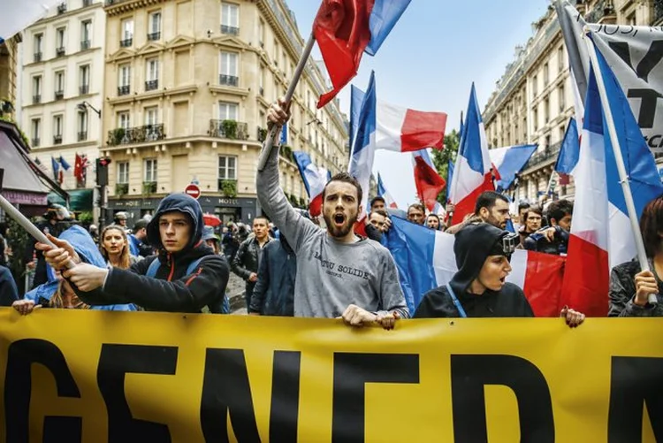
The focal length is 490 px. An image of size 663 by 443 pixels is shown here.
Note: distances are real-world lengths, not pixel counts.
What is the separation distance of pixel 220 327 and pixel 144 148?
3171 cm

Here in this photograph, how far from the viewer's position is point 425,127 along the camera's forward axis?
22.4 feet

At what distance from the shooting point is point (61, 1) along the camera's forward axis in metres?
2.41

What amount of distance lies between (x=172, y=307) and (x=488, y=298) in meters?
1.63

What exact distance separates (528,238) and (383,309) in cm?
312

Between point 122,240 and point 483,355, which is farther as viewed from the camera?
point 122,240

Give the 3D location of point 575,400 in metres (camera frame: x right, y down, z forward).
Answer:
(1.08, 0.79, 2.19)

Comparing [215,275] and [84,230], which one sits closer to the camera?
[215,275]

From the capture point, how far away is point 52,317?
245 centimetres

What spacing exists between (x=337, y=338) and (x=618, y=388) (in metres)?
1.27

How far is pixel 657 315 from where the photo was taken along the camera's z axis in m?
2.37

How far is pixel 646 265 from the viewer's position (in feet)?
7.95

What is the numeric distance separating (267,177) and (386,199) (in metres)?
11.5

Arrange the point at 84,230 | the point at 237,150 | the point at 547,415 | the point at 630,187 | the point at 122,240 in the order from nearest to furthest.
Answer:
1. the point at 547,415
2. the point at 630,187
3. the point at 84,230
4. the point at 122,240
5. the point at 237,150

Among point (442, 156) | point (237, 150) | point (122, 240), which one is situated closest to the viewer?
point (122, 240)

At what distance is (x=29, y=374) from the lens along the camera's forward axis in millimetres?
2396

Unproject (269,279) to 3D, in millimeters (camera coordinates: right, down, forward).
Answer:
(-575, 538, 4531)

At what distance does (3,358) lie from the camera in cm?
243

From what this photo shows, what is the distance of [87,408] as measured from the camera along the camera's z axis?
231cm

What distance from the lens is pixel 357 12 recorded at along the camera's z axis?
8.72 feet

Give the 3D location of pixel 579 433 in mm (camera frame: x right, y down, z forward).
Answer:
(1085, 928, 2148)

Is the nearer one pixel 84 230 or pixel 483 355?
pixel 483 355

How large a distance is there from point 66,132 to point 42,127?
7.87 feet
